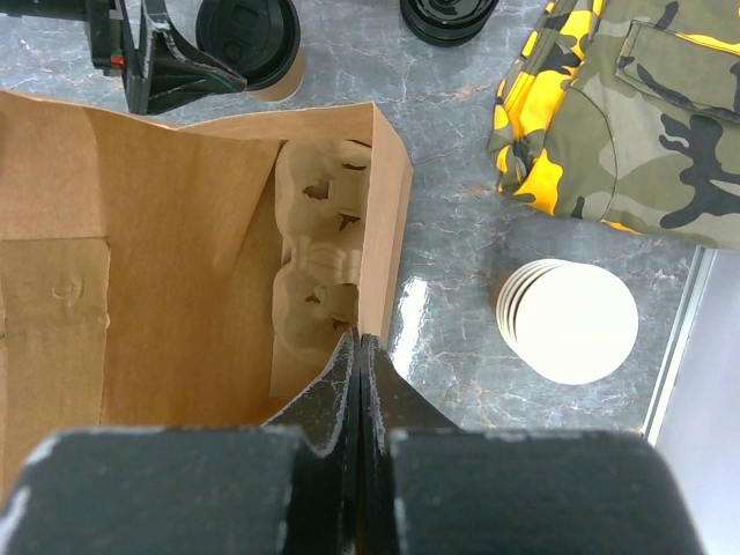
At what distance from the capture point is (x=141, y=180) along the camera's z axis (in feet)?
0.688

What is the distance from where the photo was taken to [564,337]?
12.81 inches

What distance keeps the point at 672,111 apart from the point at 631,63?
0.193 feet

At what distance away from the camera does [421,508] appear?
0.031 metres

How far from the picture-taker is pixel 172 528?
3.0 cm

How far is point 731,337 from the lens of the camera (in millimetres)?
440

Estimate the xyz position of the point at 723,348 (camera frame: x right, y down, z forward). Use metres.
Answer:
(0.352, 0.069, 0.444)

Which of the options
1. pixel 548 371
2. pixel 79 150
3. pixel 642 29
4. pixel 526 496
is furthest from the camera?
pixel 642 29

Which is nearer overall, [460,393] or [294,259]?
[294,259]

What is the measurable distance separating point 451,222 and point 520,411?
0.700 ft

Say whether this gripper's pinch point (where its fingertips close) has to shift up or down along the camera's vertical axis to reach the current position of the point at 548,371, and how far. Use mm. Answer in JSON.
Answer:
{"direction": "down", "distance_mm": 47}

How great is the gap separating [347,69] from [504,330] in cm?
30.4

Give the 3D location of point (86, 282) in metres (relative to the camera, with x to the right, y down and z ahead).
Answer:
(-0.123, 0.002, 0.196)

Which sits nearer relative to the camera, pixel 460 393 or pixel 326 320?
pixel 326 320

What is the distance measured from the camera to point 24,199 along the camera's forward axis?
171 mm

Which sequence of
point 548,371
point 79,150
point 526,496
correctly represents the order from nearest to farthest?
point 526,496 < point 79,150 < point 548,371

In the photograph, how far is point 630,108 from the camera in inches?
16.25

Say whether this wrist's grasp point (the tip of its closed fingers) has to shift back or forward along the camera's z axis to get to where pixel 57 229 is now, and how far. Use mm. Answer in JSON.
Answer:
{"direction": "forward", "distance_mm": 33}

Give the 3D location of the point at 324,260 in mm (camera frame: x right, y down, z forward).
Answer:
(-33, -13, 339)

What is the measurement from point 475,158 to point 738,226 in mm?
251

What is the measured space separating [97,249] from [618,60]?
0.448m

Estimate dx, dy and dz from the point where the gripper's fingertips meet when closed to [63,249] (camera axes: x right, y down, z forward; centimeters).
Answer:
(-12.4, -3.3, 3.6)

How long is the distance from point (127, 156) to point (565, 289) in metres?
0.285

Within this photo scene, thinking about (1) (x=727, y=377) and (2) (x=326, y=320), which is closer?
(2) (x=326, y=320)

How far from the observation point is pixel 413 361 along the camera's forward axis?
1.580 feet

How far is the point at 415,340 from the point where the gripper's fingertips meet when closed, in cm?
33.8

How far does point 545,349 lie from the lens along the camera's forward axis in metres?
0.328
